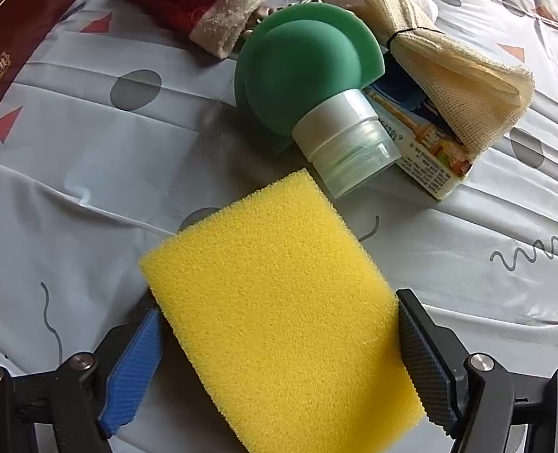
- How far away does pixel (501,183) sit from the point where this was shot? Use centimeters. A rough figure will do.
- Close to 16 cm.
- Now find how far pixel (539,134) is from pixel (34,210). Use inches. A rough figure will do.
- roughly 12 in
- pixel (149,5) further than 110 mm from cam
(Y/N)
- Y
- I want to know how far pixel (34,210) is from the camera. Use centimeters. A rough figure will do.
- I'd say 13 cm.
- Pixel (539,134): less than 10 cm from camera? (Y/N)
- N
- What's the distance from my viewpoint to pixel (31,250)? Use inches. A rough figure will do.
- Pixel (31,250) sits about 5 in away.
